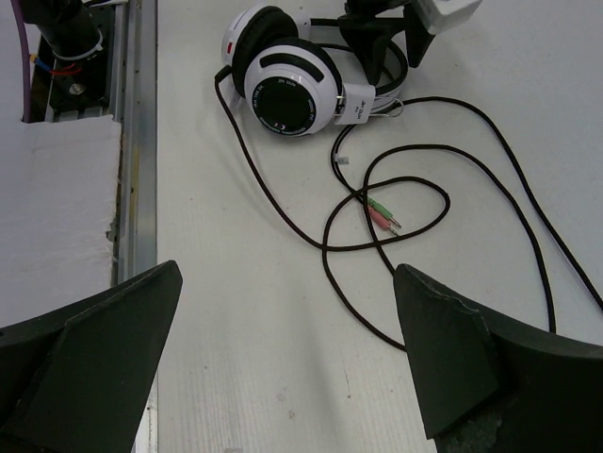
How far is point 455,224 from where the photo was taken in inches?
14.22

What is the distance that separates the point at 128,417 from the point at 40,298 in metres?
0.303

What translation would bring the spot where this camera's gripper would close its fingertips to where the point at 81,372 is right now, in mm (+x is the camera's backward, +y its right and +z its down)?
(66, -44, 15)

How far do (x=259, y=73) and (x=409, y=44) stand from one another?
181mm

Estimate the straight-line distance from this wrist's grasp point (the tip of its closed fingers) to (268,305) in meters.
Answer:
0.190

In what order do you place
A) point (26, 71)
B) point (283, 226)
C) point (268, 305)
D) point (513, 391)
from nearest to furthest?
1. point (513, 391)
2. point (268, 305)
3. point (283, 226)
4. point (26, 71)

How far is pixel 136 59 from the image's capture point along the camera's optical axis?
49.7 centimetres

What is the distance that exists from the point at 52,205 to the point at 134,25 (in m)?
0.307

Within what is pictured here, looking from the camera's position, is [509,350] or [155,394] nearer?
[509,350]

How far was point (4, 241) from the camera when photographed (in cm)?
37.1

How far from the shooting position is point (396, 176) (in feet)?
1.278

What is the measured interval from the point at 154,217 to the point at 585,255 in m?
0.421

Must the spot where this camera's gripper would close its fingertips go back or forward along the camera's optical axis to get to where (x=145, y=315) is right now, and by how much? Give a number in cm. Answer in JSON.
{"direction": "back", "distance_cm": 3.1}

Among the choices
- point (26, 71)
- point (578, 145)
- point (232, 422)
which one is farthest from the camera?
point (26, 71)

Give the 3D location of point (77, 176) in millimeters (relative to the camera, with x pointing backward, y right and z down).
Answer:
(-405, -248, -61)

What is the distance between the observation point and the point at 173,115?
442 millimetres

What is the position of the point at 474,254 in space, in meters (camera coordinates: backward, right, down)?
(-0.346, 0.162, 0.021)

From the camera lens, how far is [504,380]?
0.242ft

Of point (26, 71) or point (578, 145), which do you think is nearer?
point (578, 145)

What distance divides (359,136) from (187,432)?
33.2 cm

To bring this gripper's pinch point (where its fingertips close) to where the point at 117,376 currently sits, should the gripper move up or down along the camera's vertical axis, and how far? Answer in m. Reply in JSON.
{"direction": "down", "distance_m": 0.023}

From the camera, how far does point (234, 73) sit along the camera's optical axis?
38.8cm

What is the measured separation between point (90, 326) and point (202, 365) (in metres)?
0.242

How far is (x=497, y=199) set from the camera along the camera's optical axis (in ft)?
1.221

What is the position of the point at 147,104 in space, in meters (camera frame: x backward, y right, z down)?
(-0.456, -0.192, -0.159)

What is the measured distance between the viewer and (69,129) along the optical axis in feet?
1.436

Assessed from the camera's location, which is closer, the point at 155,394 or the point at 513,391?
the point at 513,391
